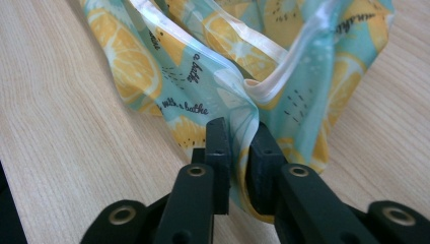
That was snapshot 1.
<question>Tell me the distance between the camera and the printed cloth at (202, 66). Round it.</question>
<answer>Approx. 10 centimeters.</answer>
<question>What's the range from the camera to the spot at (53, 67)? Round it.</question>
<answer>Approx. 15 centimeters.</answer>
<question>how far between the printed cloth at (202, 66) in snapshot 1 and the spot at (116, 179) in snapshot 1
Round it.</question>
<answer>Approx. 8 centimeters.</answer>
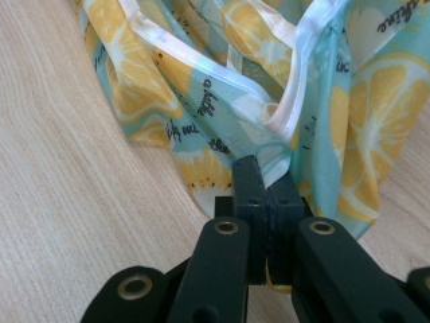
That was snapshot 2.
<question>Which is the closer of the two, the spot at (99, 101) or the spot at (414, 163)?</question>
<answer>The spot at (414, 163).</answer>
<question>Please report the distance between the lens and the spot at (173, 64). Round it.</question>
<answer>Approx. 10 centimeters.</answer>
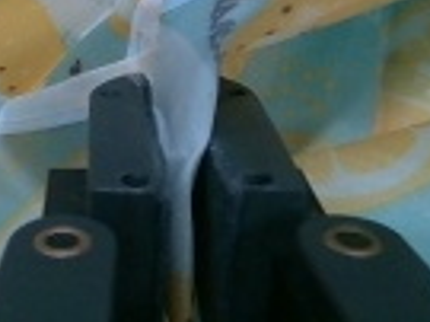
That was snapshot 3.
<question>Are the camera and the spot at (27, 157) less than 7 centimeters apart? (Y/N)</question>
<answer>N.</answer>
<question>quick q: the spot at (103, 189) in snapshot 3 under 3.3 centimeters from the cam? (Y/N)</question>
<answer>N.</answer>
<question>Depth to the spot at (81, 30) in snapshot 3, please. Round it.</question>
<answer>Approx. 13 centimeters.</answer>
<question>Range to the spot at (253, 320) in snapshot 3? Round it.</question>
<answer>Approx. 8 centimeters.</answer>
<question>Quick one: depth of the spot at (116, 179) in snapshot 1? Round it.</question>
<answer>Approx. 12 centimeters.</answer>
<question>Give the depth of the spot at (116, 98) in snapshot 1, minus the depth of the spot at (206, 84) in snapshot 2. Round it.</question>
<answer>5 centimeters.</answer>
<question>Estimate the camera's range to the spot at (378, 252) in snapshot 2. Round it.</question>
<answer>Approx. 10 centimeters.</answer>
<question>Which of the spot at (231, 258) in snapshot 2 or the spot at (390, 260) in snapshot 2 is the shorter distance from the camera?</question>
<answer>The spot at (231, 258) in snapshot 2.</answer>
